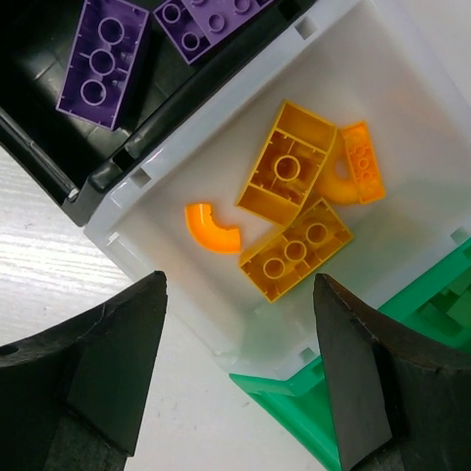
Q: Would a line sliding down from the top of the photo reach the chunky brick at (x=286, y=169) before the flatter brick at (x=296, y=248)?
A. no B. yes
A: B
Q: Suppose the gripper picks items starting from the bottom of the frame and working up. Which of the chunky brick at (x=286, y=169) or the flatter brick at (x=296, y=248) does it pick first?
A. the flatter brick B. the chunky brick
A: A
